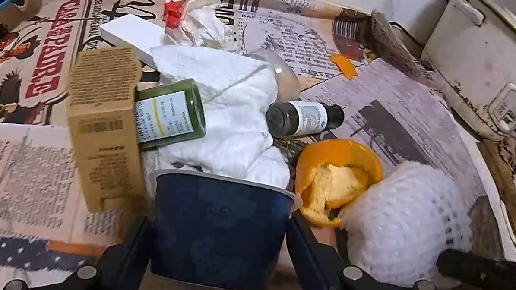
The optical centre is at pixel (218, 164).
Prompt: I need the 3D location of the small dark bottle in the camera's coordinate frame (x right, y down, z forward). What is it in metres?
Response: (0.050, -0.027, 0.190)

